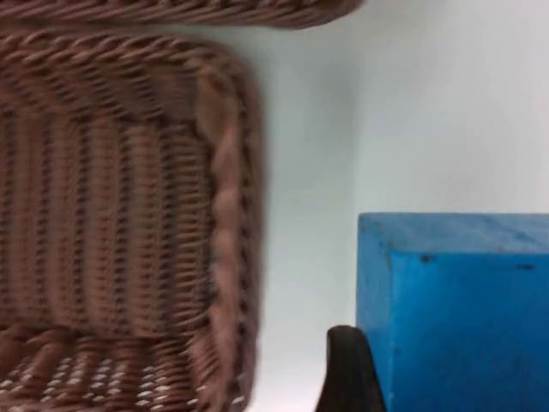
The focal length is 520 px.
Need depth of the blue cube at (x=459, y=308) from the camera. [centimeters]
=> Maybe 8.8 cm.
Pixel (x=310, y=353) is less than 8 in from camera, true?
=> no
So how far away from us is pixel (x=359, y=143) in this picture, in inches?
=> About 11.8 in from the camera.
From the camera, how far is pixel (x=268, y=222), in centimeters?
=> Depth: 30.3 cm.
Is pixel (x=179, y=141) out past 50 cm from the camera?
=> no
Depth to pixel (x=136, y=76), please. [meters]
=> That's 0.257 m.
